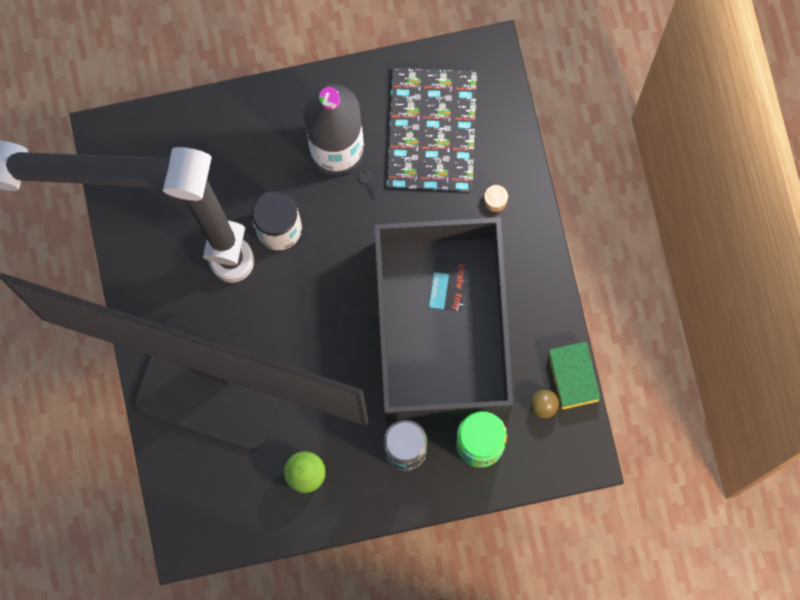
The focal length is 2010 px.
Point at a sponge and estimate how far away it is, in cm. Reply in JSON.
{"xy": [574, 375], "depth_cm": 322.8}
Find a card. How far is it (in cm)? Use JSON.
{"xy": [449, 283], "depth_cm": 328.6}
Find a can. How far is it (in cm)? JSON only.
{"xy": [276, 220], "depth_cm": 319.9}
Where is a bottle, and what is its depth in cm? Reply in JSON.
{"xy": [334, 130], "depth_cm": 308.3}
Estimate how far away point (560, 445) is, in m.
3.237
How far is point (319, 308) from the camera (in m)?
3.283
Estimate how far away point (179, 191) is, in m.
2.729
